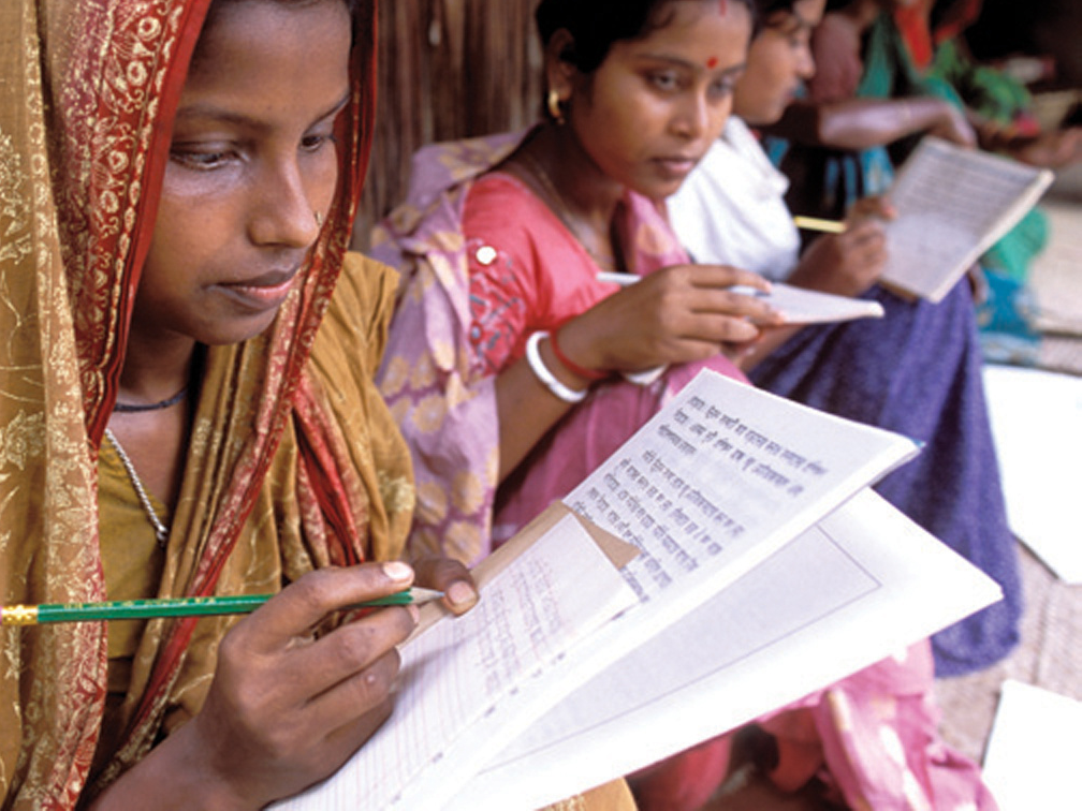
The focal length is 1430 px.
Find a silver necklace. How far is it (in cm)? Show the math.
Position in the image: (140, 490)
Opposite edges: (108, 428), (165, 545)
Size in pixels = sqrt((165 - 108)^2 + (545 - 428)^2) = 130 px
Real size ≈ 6.3 cm
Distance = focal length * real size / size in pixels = 1430 * 6.3 / 130 = 69.3 cm
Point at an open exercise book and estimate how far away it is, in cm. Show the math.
Position in the image: (659, 610)
Opposite edges: (287, 807), (915, 448)
Size in pixels = sqrt((915 - 287)^2 + (807 - 448)^2) = 723 px
Real size ≈ 26.2 cm
Distance = focal length * real size / size in pixels = 1430 * 26.2 / 723 = 51.8 cm
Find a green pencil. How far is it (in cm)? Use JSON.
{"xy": [170, 609], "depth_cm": 54.0}
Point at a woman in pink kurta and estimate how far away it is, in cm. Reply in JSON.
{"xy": [547, 240], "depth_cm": 101.4}
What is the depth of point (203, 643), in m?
0.695
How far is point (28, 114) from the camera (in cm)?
58.5
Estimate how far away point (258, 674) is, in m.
0.548
